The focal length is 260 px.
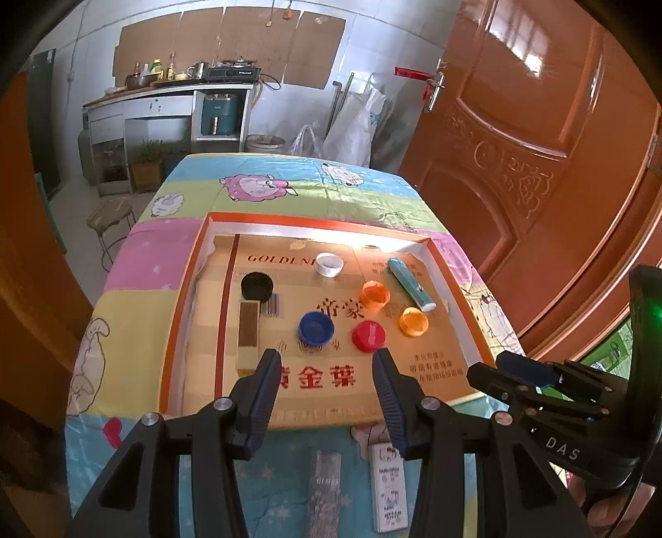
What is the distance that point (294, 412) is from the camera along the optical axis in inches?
7.02

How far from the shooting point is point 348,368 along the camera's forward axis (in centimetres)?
21.4

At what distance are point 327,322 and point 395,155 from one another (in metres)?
1.49

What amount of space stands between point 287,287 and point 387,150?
1.51 meters

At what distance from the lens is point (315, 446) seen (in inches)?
6.46

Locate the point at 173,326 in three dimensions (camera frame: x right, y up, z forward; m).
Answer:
(-0.119, -0.028, 0.168)

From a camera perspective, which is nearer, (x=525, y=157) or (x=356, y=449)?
(x=356, y=449)

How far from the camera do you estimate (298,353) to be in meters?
0.21

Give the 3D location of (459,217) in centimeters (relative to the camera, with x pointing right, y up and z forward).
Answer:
(41.7, 23.1, 71.2)

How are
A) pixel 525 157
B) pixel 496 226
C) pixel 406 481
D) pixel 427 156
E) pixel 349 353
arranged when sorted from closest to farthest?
pixel 406 481 → pixel 349 353 → pixel 525 157 → pixel 496 226 → pixel 427 156

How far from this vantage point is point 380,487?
14.3 centimetres

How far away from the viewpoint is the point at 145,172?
4.112 ft

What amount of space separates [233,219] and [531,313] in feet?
2.16

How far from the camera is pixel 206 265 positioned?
0.25m

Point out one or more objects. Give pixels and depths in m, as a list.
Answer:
- orange cap (375, 294): 0.263 m
- yellow-orange cap (414, 322): 0.249 m
- red cap (368, 336): 0.224 m
- white lighter (388, 480): 0.147 m
- teal lighter (411, 284): 0.286 m
- blue cap (317, 328): 0.217 m

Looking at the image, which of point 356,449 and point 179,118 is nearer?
point 356,449

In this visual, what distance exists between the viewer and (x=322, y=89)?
149.5 cm

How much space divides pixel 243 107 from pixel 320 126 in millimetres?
682
